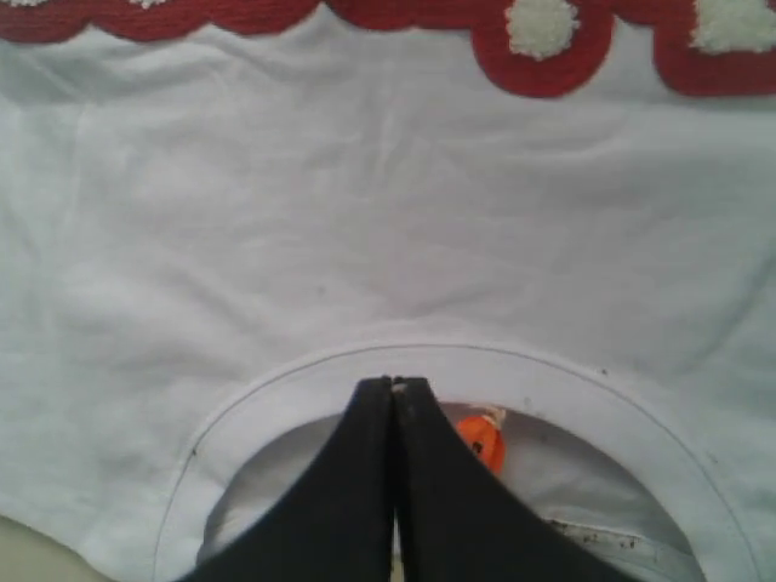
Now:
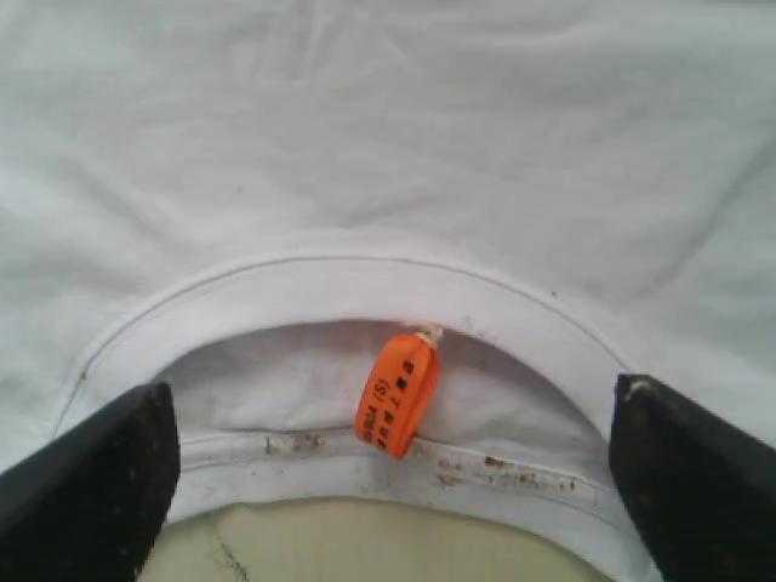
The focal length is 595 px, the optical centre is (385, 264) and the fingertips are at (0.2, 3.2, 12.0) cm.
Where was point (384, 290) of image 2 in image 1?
[451, 376]
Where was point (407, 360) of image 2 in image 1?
[476, 441]
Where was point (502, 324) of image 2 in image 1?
[559, 404]
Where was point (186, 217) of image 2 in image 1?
[275, 314]
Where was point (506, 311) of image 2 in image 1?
[561, 391]
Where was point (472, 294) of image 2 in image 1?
[529, 375]
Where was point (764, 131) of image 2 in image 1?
out of view
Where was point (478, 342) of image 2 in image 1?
[538, 421]
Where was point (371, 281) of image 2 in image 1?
[439, 368]
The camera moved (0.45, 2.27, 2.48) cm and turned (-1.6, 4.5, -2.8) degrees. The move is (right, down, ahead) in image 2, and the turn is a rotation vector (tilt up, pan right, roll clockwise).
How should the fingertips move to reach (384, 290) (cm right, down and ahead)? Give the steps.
Same point in image 1: (451, 376)
Lens distortion: small
Without the rotation = (451, 376) rotated by (1.6, -4.5, 2.8) degrees = (399, 360)
Disparity in y = 360 − 290 = 70 px
Pixels from centre = 360 − 264 = 96 px
Depth = (focal length × move down − pixels from centre × move ahead) / disparity = (595 × 2.27 − 96 × 2.48) / 70 = (1350.65 − 238.08) / 70 = 1112.57 / 70 = 15.9 cm
Right of the camera = (x − centre x) × depth / focal length = (384 − 385) × 15.9 / 595 = 0.0 cm
Down from the camera = (y − centre y) × depth / focal length = (290 − 264) × 15.9 / 595 = 0.7 cm
Offset = (right, down, depth) − fingertips = (0.0, 0.7, 15.9) − (0.2, 3.2, 12.0) = (-0.2, -2.5, 3.9) cm
Between the fingers? no
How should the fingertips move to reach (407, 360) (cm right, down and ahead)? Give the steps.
Same point in image 1: (476, 441)
Lens distortion: small
Without the rotation = (476, 441) rotated by (1.6, -4.5, 2.8) degrees = (420, 425)
Disparity in y = 425 − 360 = 65 px
Pixels from centre = 425 − 264 = 161 px
Depth = (focal length × move down − pixels from centre × move ahead) / disparity = (595 × 2.27 − 161 × 2.48) / 65 = (1350.65 − 399.28) / 65 = 951.37 / 65 = 14.6 cm
Right of the camera = (x − centre x) × depth / focal length = (407 − 385) × 14.6 / 595 = 0.5 cm
Down from the camera = (y − centre y) × depth / focal length = (360 − 264) × 14.6 / 595 = 2.4 cm
Offset = (right, down, depth) − fingertips = (0.5, 2.4, 14.6) − (0.2, 3.2, 12.0) = (0.3, -0.8, 2.6) cm
Between the fingers? no
